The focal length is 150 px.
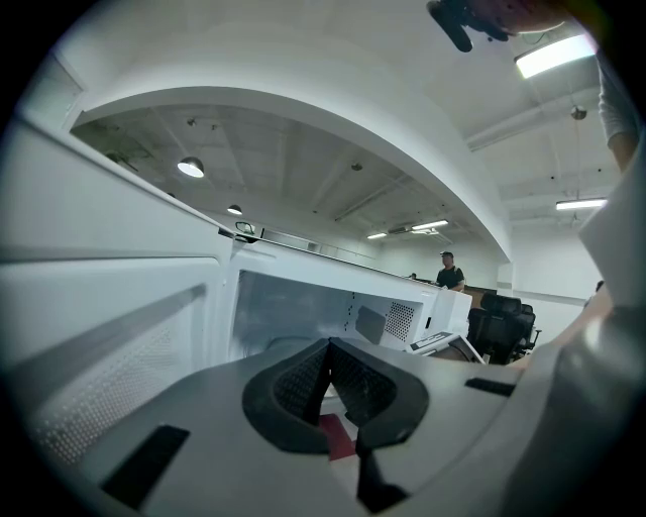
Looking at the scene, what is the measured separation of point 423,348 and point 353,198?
415.9 cm

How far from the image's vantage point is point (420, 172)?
1.247 metres

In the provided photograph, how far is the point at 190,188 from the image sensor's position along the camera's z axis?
12.552 ft

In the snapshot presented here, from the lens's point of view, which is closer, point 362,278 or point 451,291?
point 362,278

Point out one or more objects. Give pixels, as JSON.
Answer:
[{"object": "open door", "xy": [102, 332]}]

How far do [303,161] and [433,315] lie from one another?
3485 millimetres

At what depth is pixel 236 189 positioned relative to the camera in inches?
165.69

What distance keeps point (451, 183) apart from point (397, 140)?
86.6 cm

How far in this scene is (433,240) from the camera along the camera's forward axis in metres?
4.442

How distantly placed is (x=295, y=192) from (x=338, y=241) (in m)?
2.250

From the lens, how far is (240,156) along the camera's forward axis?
9.191ft

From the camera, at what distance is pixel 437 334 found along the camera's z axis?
16.9cm

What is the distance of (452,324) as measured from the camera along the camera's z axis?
0.215m

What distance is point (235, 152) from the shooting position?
2700mm

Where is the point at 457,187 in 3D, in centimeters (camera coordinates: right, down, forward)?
(158.8, -89.3, 139.0)

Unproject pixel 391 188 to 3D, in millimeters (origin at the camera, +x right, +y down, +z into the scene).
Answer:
(1420, -1591, 2988)

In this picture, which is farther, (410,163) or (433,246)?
(433,246)

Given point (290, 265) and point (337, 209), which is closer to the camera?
point (290, 265)
